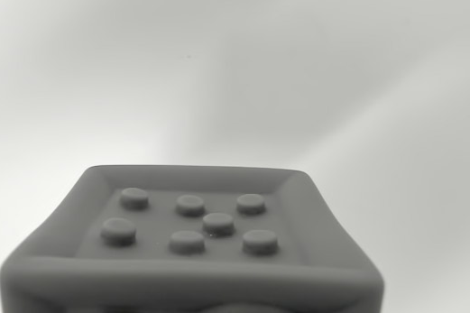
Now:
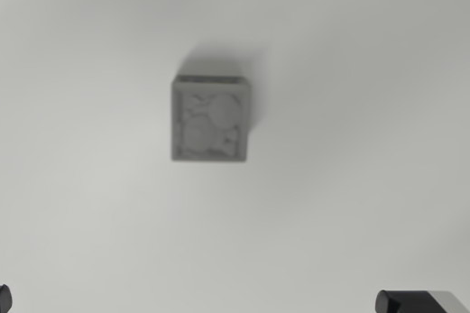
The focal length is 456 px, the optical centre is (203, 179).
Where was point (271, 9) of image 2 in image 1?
[296, 5]
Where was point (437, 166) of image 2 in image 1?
out of view
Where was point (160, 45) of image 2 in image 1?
[91, 62]
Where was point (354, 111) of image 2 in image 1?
[434, 190]
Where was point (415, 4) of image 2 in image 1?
out of view
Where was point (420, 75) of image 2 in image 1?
out of view
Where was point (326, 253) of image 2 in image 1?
out of view
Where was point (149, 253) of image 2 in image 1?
out of view
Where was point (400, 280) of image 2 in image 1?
out of view
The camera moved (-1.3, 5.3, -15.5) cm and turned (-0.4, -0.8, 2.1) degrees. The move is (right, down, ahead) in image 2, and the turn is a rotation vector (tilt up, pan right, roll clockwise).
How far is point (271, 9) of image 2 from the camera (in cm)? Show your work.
Same point in image 1: (296, 5)
Lens distortion: small
With the camera's turn undone = (296, 5) rotated by (0.4, 0.8, -2.1) degrees = (296, -3)
Parallax in x = 296 − 271 = 25 px
Pixels from centre = 296 − 203 = 93 px
Depth = (focal length × move right − pixels from centre × move ahead) ÷ parallax = (456 × (-1.3) − 93 × (-15.5)) ÷ 25 = (-592.8 − (-1441.5)) ÷ 25 = 848.7 ÷ 25 = 33.9 cm
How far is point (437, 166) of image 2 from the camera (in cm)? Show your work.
Same point in image 1: out of view, so can't triangulate
Estimated depth ≈ 37.1 cm
